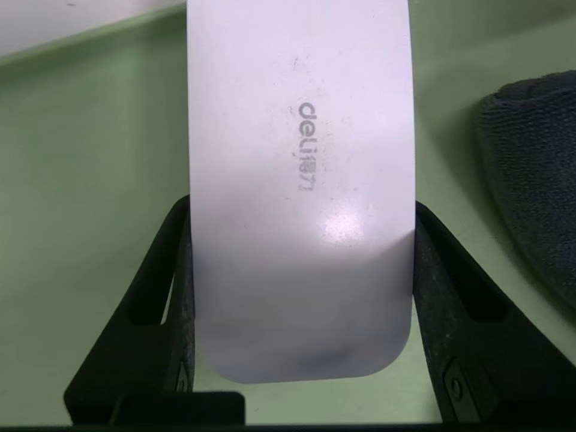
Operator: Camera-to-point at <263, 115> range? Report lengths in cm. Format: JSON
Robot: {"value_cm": 11.1}
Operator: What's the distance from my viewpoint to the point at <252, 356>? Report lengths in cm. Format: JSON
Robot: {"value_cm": 11.8}
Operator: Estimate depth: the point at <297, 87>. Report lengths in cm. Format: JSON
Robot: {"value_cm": 11.2}
